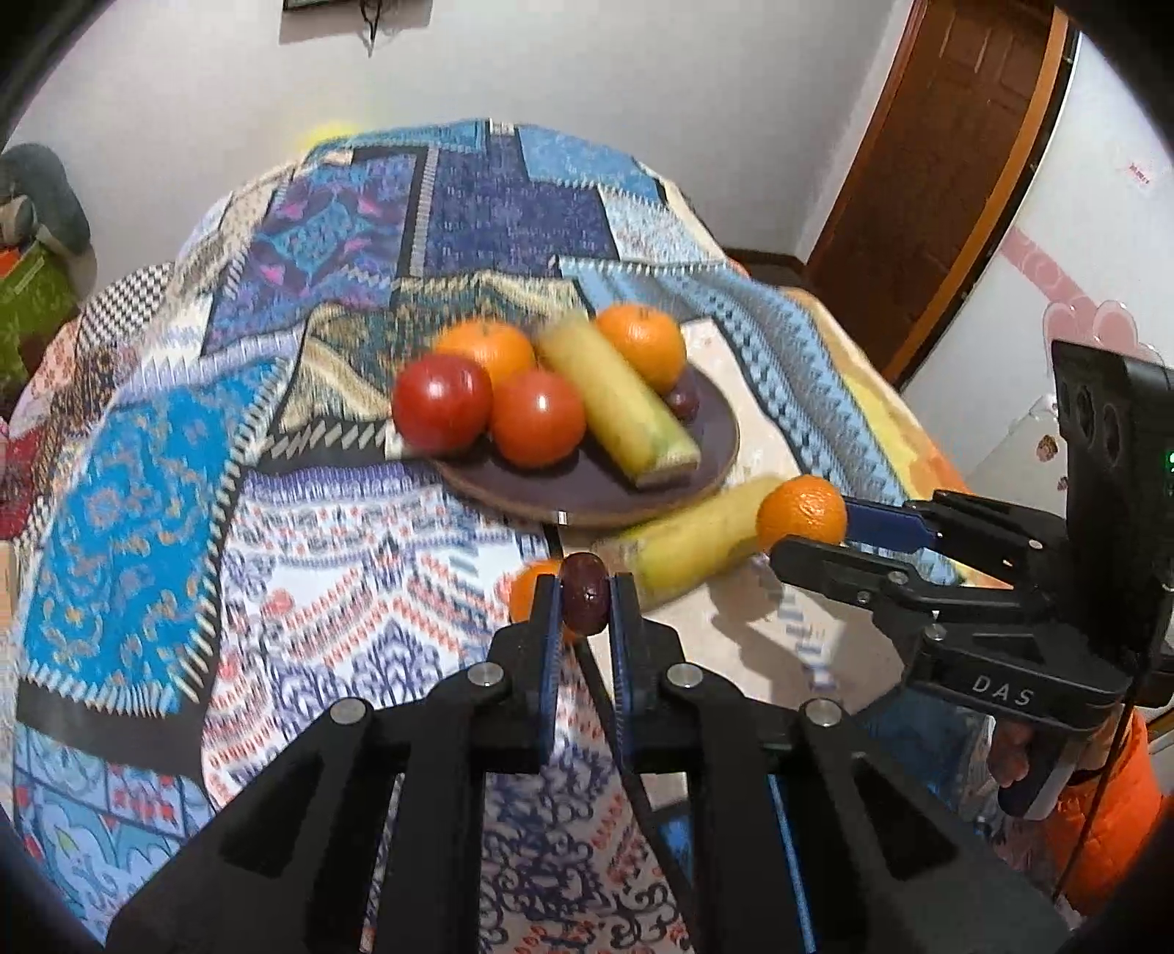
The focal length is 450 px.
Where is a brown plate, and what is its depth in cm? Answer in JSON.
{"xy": [585, 488], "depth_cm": 22.9}
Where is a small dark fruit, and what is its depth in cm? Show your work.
Location: (585, 574)
Opposite edges: (582, 553), (589, 634)
Size in pixels = sqrt((589 - 582)^2 + (634 - 553)^2) = 81 px
Real size: about 2.4 cm
Depth = focal length * real size / size in pixels = 450 * 2.4 / 81 = 13.3 cm
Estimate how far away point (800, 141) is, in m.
1.425
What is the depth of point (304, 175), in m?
0.372
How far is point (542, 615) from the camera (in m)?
0.100
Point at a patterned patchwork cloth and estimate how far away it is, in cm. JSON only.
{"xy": [234, 548], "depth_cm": 16.6}
